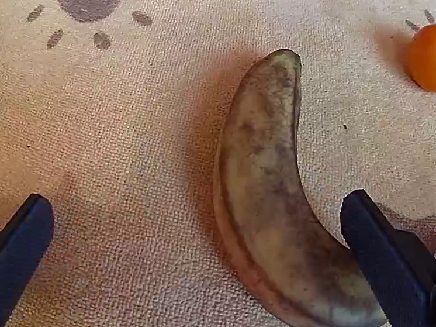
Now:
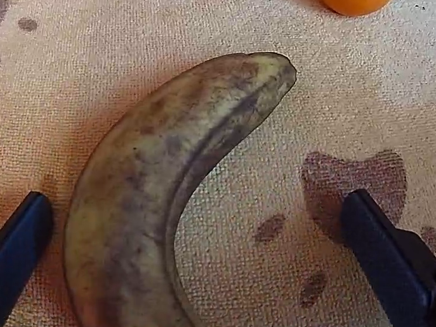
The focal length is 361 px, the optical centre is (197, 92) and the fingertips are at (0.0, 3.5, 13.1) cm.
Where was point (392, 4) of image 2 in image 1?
out of view
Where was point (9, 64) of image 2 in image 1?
[119, 51]
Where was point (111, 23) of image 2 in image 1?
[225, 42]
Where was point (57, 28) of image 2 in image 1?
[172, 32]
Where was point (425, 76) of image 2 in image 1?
out of view
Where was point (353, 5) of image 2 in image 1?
[435, 83]
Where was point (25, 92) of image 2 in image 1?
[133, 82]
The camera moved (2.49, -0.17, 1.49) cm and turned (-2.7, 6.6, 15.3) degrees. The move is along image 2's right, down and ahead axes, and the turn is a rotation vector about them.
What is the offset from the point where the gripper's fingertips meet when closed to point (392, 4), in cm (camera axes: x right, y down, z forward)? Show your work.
Same point in image 1: out of view, so can't triangulate
Depth ≈ 17.5 cm
Right of the camera ≈ 10.8 cm
Down from the camera ≈ -4.9 cm
From the fingertips = (right, down, depth) - fingertips = (10.8, -4.9, 17.5) - (0.0, 3.5, 13.1) = (10.8, -8.4, 4.4) cm
Between the fingers? no
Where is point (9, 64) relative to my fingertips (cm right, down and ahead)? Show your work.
Same point in image 1: (119, 51)
Lens distortion: too large to triangulate
Depth ≈ 15.1 cm
Right of the camera ≈ -8.7 cm
Down from the camera ≈ -1.3 cm
From the fingertips = (right, down, depth) - fingertips = (-8.7, -1.3, 15.1) - (0.0, 3.5, 13.1) = (-8.7, -4.8, 2.0) cm
Between the fingers? no
